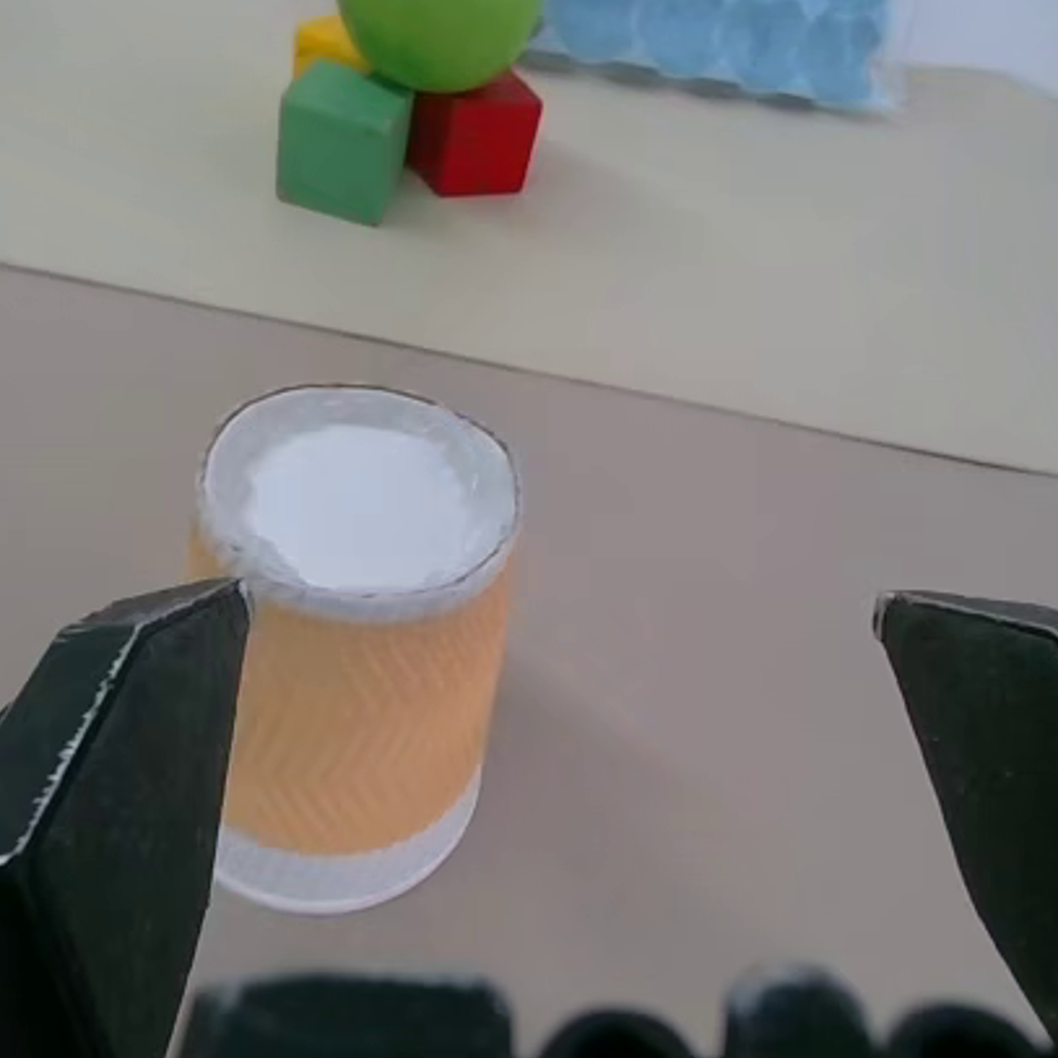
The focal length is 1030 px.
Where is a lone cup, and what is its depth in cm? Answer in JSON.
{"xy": [357, 648], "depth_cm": 16.8}
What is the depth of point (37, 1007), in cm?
6.1
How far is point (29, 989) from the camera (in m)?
0.060
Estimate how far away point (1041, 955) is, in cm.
7.6
